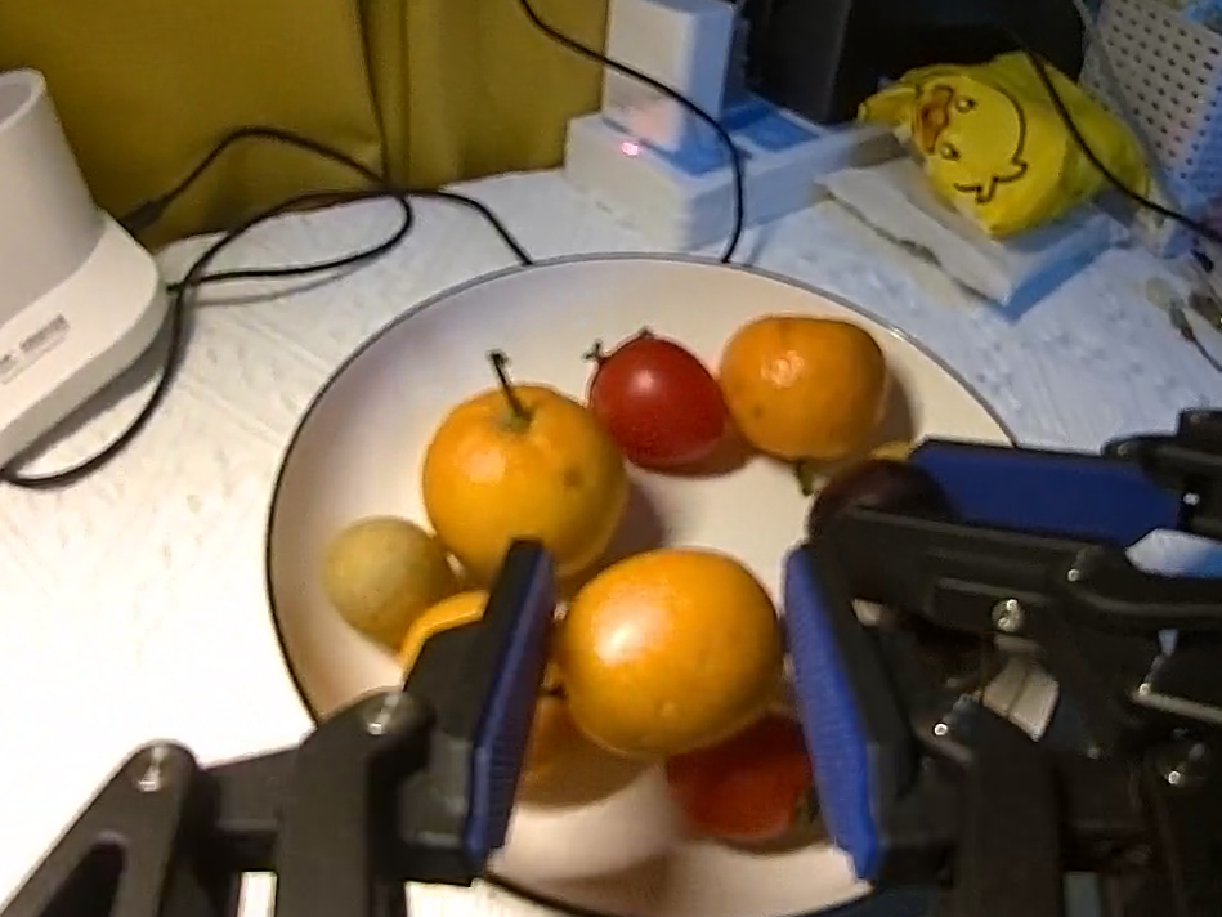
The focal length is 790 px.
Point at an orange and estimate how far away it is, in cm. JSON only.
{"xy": [672, 644], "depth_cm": 10.4}
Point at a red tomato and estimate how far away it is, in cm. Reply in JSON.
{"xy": [658, 401], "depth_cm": 18.4}
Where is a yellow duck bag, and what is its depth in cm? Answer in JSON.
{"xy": [994, 144], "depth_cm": 27.6}
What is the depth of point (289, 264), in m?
0.25
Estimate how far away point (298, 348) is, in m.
0.22
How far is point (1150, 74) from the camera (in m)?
0.34
